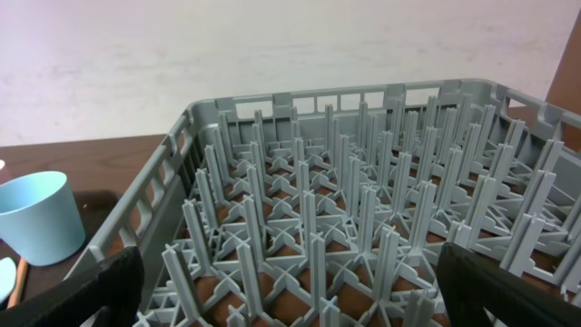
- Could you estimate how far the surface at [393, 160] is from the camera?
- Approximately 0.431m.
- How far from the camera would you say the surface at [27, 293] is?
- I'd say 0.290m.
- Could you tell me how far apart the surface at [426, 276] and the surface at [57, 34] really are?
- That's roughly 0.685m.
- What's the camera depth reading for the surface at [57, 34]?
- 0.525m from the camera.
